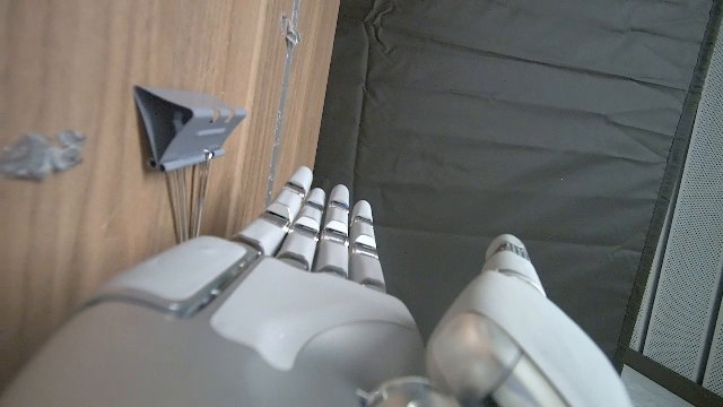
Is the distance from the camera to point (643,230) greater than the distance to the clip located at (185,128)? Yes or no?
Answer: Yes.
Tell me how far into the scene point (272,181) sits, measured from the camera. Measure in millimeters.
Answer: Approx. 296 millimeters.
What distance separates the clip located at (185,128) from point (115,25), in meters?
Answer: Approx. 0.037 meters.
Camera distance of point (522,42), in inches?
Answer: Approx. 22.0 inches.
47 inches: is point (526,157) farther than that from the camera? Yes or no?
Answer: No.
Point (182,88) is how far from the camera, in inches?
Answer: Approx. 5.2 inches.
